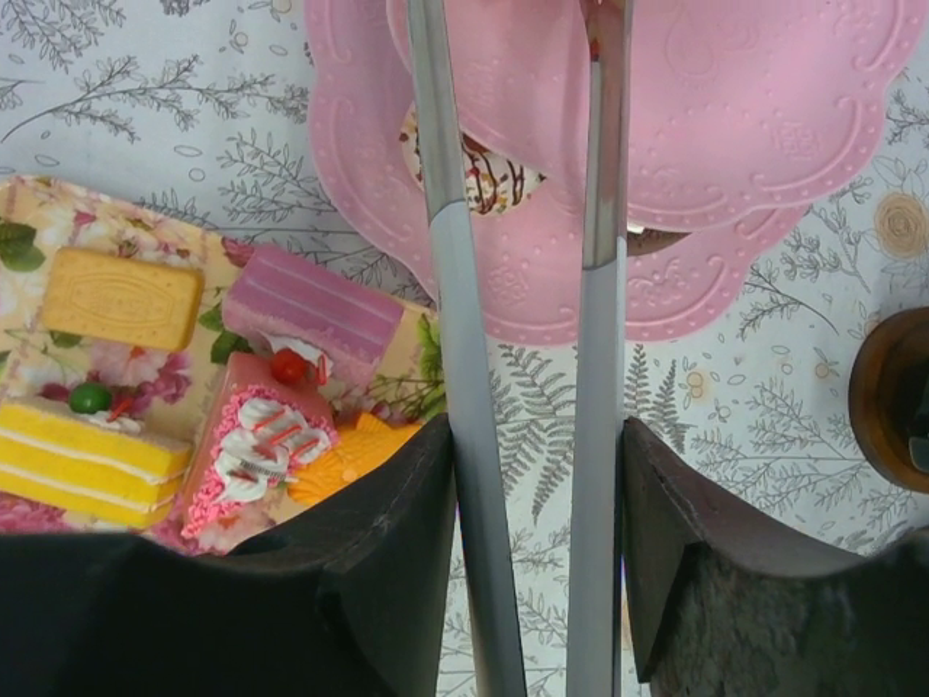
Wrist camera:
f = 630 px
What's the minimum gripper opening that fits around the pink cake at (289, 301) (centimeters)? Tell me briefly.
To grasp the pink cake at (289, 301), the gripper must open about 3.7 cm.

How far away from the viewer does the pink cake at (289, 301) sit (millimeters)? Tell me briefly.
From the viewpoint of this photo, the pink cake at (289, 301) is 253 mm away.

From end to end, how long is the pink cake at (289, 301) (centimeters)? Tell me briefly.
The true length of the pink cake at (289, 301), not its pixel size, is 6.4 cm.

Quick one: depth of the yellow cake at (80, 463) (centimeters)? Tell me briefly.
The estimated depth of the yellow cake at (80, 463) from the camera is 23.7 cm.

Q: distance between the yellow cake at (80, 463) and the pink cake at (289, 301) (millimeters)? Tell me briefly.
The distance from the yellow cake at (80, 463) to the pink cake at (289, 301) is 99 mm.

